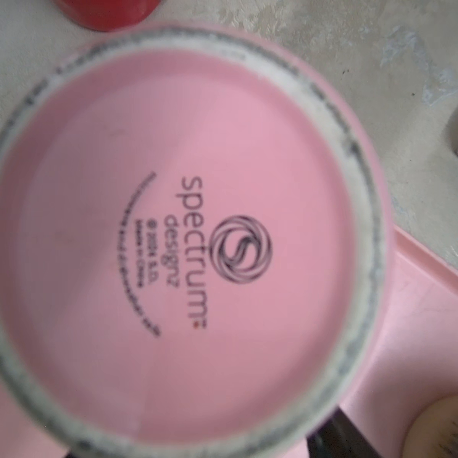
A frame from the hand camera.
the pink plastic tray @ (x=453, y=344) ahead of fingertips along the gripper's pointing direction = 4.7 centimetres
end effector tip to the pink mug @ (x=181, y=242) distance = 6.4 centimetres
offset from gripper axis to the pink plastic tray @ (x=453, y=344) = Right by 14.5 centimetres / down by 4.8 centimetres
